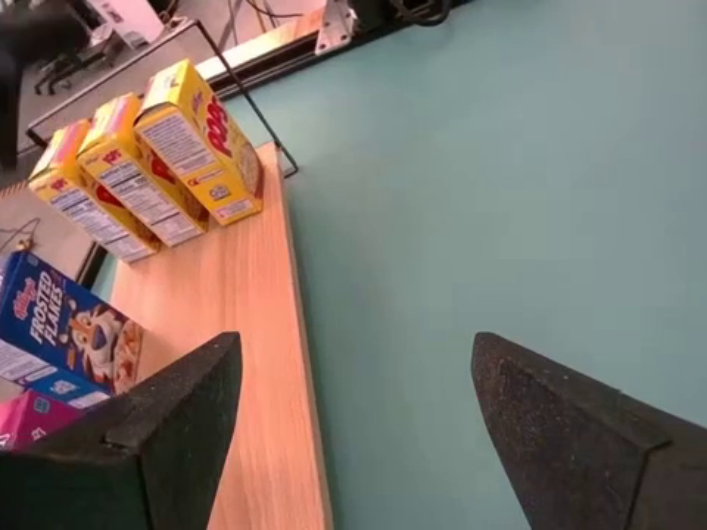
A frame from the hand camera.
the spot at pixel [701, 221] distance from lens = 308mm
the spot at pixel [140, 317] vs the spot at pixel [581, 223] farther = The spot at pixel [140, 317]
sensor-to-spot at pixel [530, 128] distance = 407mm
the spot at pixel [296, 180] vs the spot at pixel [701, 80] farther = The spot at pixel [296, 180]
the spot at pixel [586, 267] distance from viewpoint = 319mm
distance the spot at pixel [140, 317] to the spot at pixel [296, 180] = 207mm
the spot at pixel [581, 223] to the spot at pixel [530, 128] straight line = 108mm
